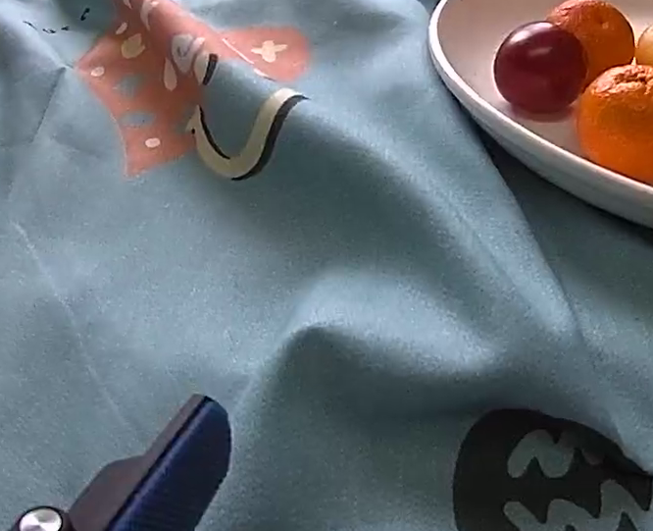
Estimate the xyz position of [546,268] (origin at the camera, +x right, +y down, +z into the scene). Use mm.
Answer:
(65, 1, 172)

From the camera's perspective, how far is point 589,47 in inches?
9.06

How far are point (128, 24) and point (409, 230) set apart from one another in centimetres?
22.3

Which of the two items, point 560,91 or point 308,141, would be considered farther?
point 560,91

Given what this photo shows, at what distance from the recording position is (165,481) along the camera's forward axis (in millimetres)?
94

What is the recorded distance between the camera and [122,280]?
0.20 meters

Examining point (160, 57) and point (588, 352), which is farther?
point (160, 57)

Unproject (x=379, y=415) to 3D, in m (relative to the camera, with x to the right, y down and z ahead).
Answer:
(0.013, 0.039, 0.153)

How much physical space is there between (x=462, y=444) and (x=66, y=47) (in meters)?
0.29

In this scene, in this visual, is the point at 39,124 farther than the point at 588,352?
Yes

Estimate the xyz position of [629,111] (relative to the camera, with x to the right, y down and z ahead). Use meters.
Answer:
(0.103, -0.053, 0.184)

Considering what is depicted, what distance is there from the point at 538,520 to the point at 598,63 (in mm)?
193

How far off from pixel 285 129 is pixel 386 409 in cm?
10.4

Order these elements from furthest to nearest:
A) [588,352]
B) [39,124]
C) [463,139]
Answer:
[39,124], [463,139], [588,352]

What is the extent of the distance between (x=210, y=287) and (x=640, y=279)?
140 millimetres

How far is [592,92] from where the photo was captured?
19.4 cm

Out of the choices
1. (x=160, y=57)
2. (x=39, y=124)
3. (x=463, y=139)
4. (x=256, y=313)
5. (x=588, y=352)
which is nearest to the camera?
(x=588, y=352)

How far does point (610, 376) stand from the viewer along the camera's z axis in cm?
15.2

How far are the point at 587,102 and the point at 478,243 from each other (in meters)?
0.08

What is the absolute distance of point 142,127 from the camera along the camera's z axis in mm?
258

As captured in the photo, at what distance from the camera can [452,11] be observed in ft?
0.88

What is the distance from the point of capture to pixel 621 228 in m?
0.18

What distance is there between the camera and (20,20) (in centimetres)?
32.0
